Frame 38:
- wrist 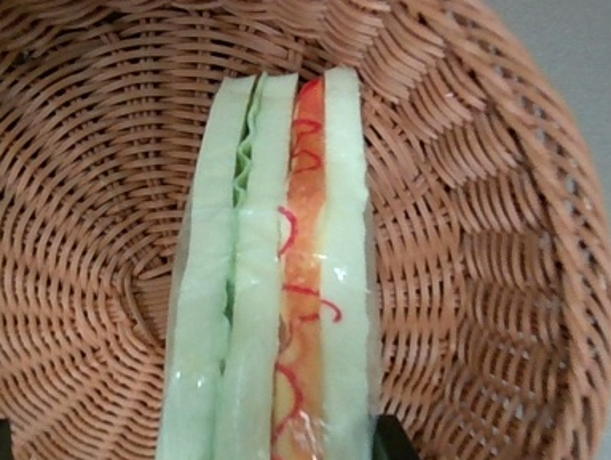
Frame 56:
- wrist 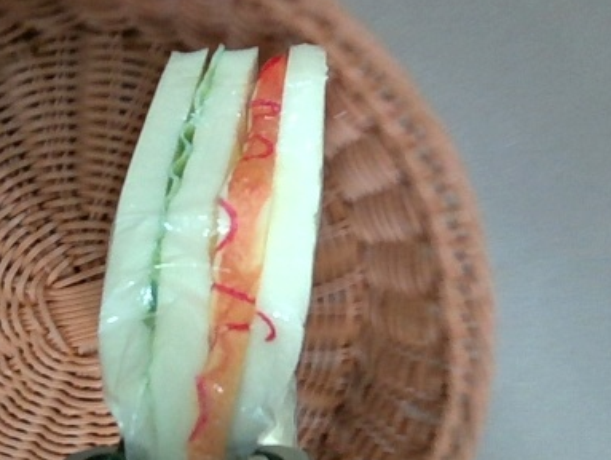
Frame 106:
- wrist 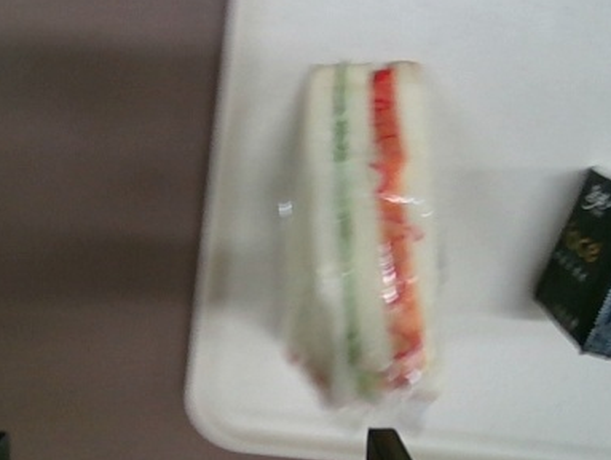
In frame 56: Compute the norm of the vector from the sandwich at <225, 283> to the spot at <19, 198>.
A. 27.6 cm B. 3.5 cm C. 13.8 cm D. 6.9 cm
C
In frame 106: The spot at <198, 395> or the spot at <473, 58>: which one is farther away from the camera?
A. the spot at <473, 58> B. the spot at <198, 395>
B
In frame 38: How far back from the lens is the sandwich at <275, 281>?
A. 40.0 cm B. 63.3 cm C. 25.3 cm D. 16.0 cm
D
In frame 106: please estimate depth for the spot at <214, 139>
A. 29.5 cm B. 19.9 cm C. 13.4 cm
A
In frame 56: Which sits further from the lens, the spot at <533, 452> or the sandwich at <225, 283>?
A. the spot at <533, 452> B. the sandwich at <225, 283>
A
